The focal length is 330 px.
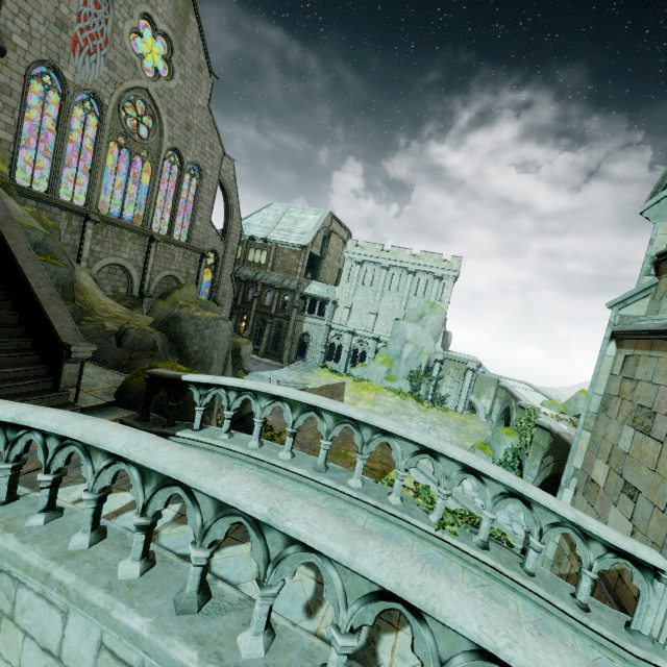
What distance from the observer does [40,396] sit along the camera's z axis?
22.1ft

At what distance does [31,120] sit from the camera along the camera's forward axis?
117ft

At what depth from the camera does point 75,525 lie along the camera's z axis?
11.7ft

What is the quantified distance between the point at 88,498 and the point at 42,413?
3.69ft

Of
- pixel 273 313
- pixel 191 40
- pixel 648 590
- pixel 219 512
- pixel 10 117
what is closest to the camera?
pixel 219 512

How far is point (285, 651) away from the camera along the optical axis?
8.86 feet

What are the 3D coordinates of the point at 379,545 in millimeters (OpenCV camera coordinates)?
(343, 1569, 2467)

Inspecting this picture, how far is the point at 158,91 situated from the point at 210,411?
26521 mm

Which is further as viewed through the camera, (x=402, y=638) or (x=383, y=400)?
(x=383, y=400)

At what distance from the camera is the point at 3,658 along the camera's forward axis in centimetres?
343

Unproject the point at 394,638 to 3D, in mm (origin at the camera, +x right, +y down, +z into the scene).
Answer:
(622, 3110, 3402)

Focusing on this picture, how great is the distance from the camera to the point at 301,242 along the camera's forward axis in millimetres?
41344

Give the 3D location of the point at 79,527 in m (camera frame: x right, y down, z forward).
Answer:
(-2.69, 2.06, 3.54)

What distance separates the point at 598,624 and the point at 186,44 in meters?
36.1

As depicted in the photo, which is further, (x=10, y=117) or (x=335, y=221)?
(x=335, y=221)

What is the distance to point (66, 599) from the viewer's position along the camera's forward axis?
118 inches

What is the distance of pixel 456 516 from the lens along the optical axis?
5.47 m

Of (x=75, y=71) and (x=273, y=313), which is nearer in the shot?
(x=75, y=71)

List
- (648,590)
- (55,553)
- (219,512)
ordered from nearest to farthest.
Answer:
1. (219,512)
2. (55,553)
3. (648,590)

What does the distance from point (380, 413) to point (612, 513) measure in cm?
2493

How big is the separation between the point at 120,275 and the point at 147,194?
6.54m

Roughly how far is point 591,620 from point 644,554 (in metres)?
1.10

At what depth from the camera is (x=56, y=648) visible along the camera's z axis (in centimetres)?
316
